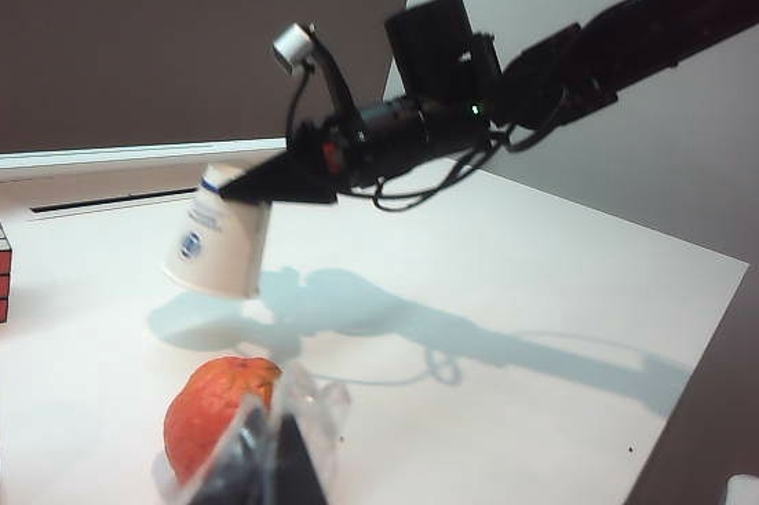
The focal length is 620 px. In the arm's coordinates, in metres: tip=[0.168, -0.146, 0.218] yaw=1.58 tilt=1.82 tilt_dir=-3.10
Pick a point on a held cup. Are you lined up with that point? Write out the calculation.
Held cup: pixel (222, 242)
Where the gripper would land if lowered straight down: below the picture
Gap right in the picture ~ -0.056 m
Gap up in the picture ~ 0.340 m
Picture right, in the arm's axes = (cos(yaw), sin(yaw)) = (cos(1.58), sin(1.58)) = (-0.009, 1.000)
Picture up, in the arm's axes = (-sin(yaw), cos(yaw)) = (-1.000, -0.009)
Move = gap right * picture right + gap up * picture up = -0.056 * (-0.009, 1.000) + 0.340 * (-1.000, -0.009) = (-0.339, -0.059) m
Goal = tip + move = (0.168, -0.146) + (-0.339, -0.059) = (-0.171, -0.205) m
Distance to move = sqrt((-0.339)**2 + (-0.059)**2) = 0.344 m
Lined up (within 0.02 m)? 0.344 >= 0.02, so no
